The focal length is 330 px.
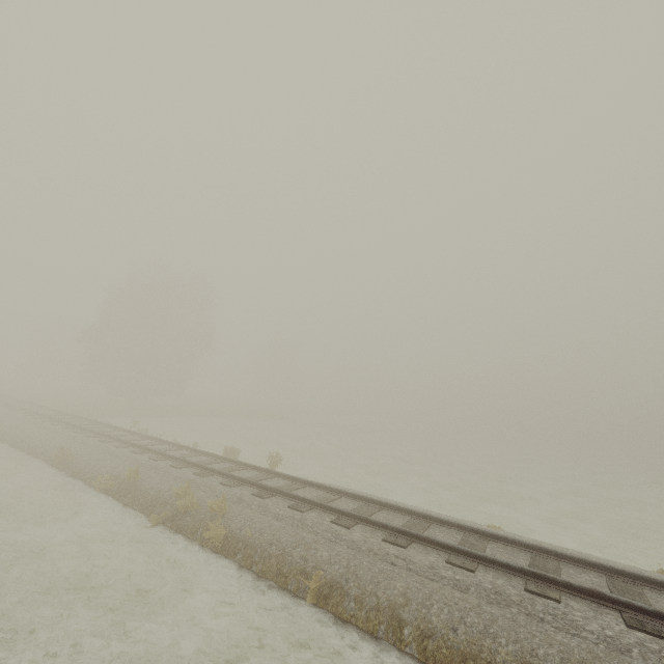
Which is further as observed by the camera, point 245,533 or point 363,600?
point 245,533

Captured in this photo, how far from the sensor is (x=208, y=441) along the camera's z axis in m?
24.2

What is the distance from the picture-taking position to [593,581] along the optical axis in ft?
22.0

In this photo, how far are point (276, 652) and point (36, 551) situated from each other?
6714 millimetres

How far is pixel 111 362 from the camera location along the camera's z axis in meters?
34.8

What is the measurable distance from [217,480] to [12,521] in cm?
560

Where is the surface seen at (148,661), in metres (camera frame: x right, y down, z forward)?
(-2.95, 5.30, 5.34)

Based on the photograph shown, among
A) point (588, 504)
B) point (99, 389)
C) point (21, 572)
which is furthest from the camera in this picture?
point (99, 389)

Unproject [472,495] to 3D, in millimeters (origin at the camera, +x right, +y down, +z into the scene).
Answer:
(7318, 8506, 17281)

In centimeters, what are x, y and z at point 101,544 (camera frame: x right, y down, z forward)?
(-611, 562, 879)

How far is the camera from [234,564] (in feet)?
24.4

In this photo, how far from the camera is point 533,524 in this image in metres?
13.7

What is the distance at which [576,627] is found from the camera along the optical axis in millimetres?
5324

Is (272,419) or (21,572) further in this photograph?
(272,419)

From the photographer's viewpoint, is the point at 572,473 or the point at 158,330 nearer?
the point at 572,473

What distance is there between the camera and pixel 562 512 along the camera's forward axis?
1592 cm

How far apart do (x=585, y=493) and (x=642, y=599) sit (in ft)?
57.7

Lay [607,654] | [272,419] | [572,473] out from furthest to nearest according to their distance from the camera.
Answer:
[272,419] > [572,473] > [607,654]

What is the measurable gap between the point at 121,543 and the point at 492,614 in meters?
8.95
